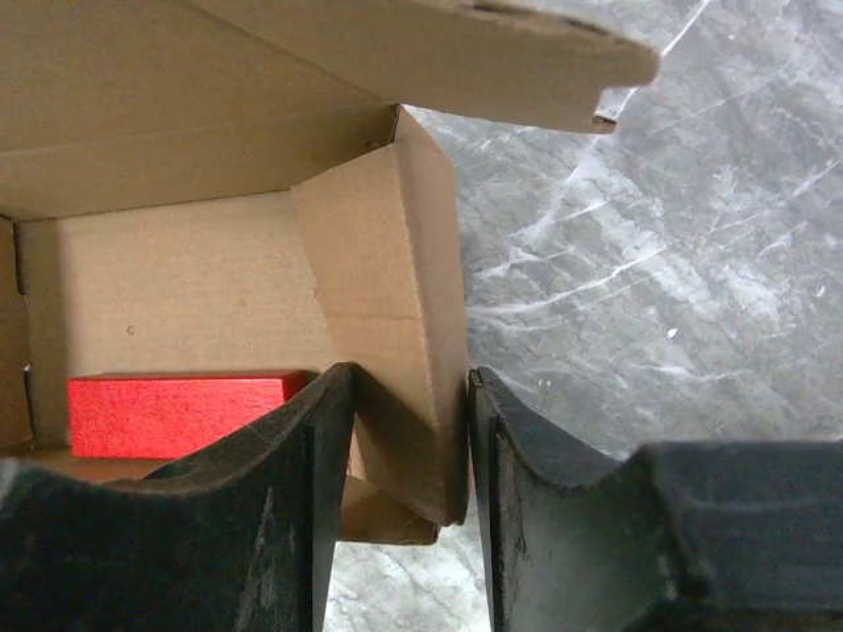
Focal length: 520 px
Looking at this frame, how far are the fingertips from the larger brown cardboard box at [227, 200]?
Approximately 0.097 m.

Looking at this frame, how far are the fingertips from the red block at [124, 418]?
Approximately 0.110 m.

